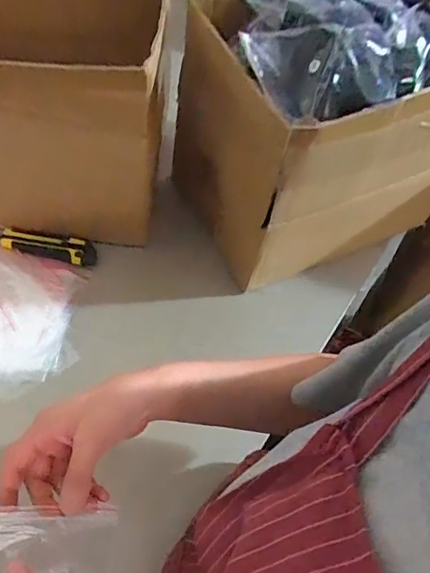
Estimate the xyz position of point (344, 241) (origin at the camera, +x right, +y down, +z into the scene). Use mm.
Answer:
(165, -43, 746)

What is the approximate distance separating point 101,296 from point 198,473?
0.954 ft

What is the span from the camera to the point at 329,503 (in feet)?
0.81

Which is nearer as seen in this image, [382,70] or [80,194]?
[382,70]

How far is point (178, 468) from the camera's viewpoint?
1.852ft

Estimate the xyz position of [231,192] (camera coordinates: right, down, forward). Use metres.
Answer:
(0.013, -0.109, 0.734)

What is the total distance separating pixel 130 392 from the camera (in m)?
0.39

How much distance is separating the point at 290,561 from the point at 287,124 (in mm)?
427

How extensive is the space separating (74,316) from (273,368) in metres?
0.32

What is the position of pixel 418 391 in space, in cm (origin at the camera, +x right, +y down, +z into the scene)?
(9.8, 5.7, 25.7)

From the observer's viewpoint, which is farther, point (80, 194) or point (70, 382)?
point (80, 194)

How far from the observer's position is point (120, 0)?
0.80 m

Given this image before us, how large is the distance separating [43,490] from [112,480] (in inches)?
6.78

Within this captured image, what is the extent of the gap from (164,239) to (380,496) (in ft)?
2.01

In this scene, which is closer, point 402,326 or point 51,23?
point 402,326

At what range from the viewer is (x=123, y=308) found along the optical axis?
673 mm

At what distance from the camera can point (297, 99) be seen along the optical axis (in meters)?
0.60

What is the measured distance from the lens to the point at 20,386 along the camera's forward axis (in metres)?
0.59

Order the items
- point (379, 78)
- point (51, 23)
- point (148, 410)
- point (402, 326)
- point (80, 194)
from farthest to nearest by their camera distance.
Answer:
point (51, 23), point (80, 194), point (379, 78), point (148, 410), point (402, 326)

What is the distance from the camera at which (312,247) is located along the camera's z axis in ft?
2.39

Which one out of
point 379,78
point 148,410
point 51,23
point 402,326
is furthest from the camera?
point 51,23

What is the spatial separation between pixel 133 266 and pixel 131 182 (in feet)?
0.40

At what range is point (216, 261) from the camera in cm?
80.7
